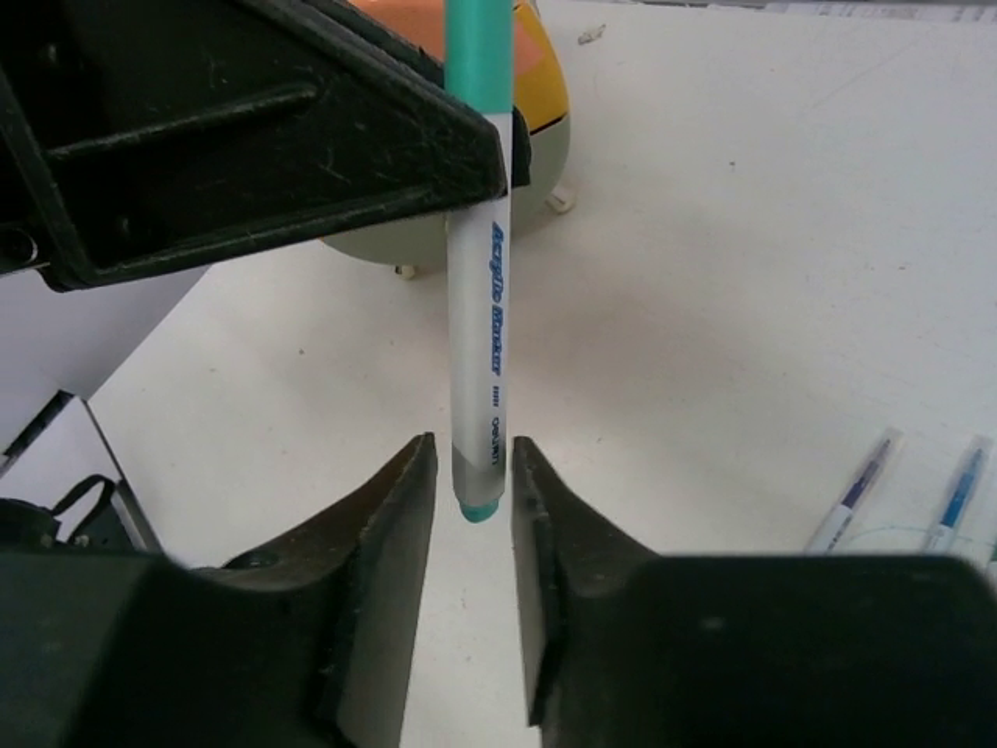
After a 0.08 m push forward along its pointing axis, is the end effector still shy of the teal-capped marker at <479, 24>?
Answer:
No
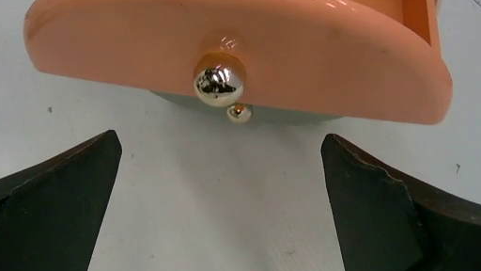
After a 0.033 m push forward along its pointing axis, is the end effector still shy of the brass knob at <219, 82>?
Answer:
No
